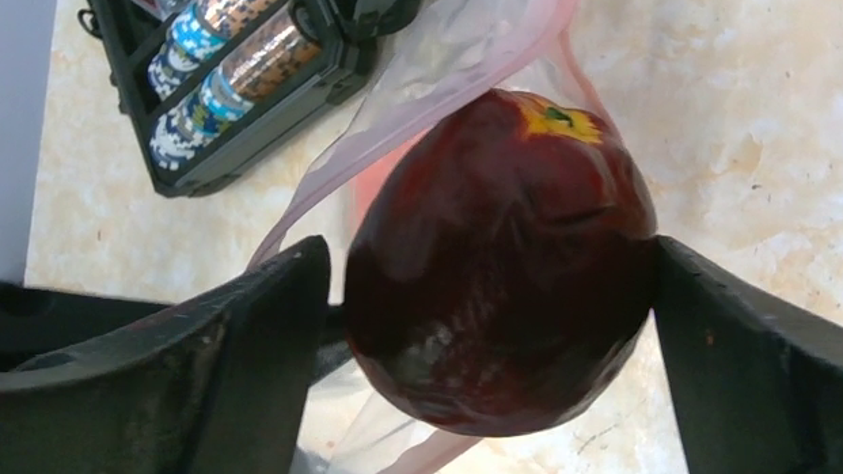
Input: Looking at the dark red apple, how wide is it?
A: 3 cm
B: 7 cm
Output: B
